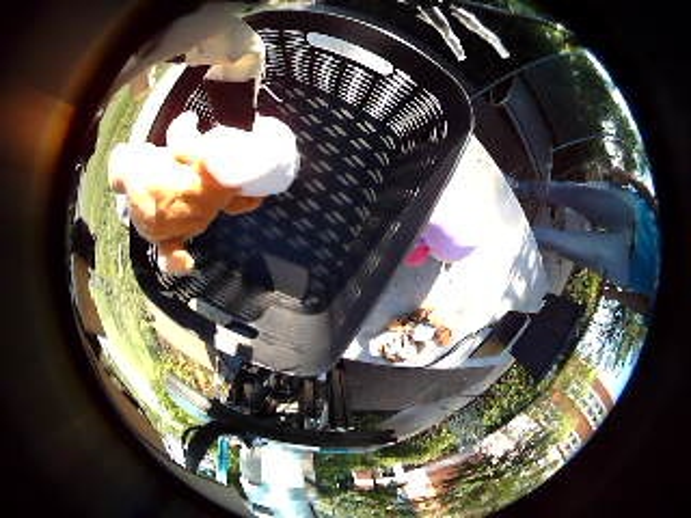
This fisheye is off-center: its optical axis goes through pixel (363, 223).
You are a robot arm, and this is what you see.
The estimated depth of pixel column 389, row 117 from the camera is 20 centimetres.
From where the picture was taken, pixel column 359, row 277 is about 19 centimetres away.
In camera coordinates, pixel column 346, row 169 has a depth of 23 centimetres.
Taking pixel column 387, row 216 as the reference, pixel column 225, row 251 is farther away by 4 centimetres.
Along the camera's viewing axis, pixel column 370, row 251 is 19 centimetres out.
Pixel column 329, row 111 sits 20 centimetres from the camera.
Measured point to point, pixel column 387, row 216 and pixel column 370, row 251 are 4 centimetres apart.
